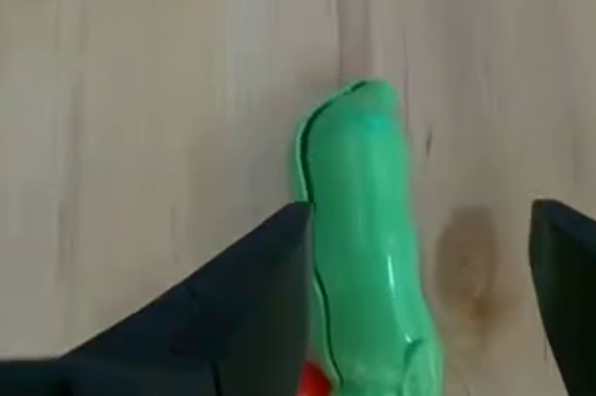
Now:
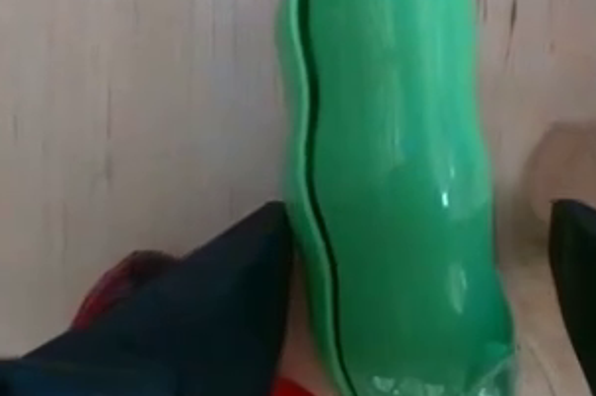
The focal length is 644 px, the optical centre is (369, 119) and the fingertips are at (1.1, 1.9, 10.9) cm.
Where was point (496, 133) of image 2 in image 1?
[420, 220]
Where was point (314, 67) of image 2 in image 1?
[310, 183]
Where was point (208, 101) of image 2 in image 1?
[238, 212]
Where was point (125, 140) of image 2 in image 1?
[186, 239]
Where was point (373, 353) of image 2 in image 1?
[354, 352]
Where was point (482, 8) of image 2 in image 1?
[409, 141]
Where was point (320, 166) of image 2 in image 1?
[318, 244]
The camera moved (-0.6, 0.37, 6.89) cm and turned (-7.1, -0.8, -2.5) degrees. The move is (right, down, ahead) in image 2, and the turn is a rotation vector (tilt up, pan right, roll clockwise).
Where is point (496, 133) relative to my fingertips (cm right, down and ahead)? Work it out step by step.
Match in image 1: (420, 220)
Lens distortion: small
With the camera's turn undone = (420, 220) rotated by (7.1, 0.8, 2.5) degrees = (426, 142)
Parallax in x = 426 - 496 = -70 px
Pixels from centre = 426 - 369 = 57 px
Depth = (focal length * move right - pixels from centre * move ahead) / parallax = (644 * (-0.6) - 57 * 6.89) / (-70) = (-386.4 - 392.73) / (-70) = -779.13 / (-70) = 11.1 cm
Right of the camera = (x - centre x) * depth / focal length = (496 - 369) * 11.1 / 644 = 2.2 cm
Down from the camera = (y - centre y) * depth / focal length = (133 - 119) * 11.1 / 644 = 0.2 cm
From the fingertips = (right, down, depth) - fingertips = (2.2, 0.2, 11.1) - (1.1, 1.9, 10.9) = (1.1, -1.7, 0.2) cm
Between the fingers? maybe
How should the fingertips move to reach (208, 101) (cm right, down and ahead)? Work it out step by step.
Match in image 1: (238, 212)
Lens distortion: small
With the camera's turn undone = (238, 212) rotated by (7.1, 0.8, 2.5) degrees = (246, 126)
Parallax in x = 246 - 208 = 38 px
Pixels from centre = 246 - 369 = -123 px
Depth = (focal length * move right - pixels from centre * move ahead) / parallax = (644 * (-0.6) - (-123) * 6.89) / 38 = (-386.4 - (-847.47)) / 38 = 461.07 / 38 = 12.1 cm
Right of the camera = (x - centre x) * depth / focal length = (208 - 369) * 12.1 / 644 = -3.0 cm
Down from the camera = (y - centre y) * depth / focal length = (101 - 119) * 12.1 / 644 = -0.3 cm
From the fingertips = (right, down, depth) - fingertips = (-3.0, -0.3, 12.1) - (1.1, 1.9, 10.9) = (-4.1, -2.2, 1.2) cm
Between the fingers? no
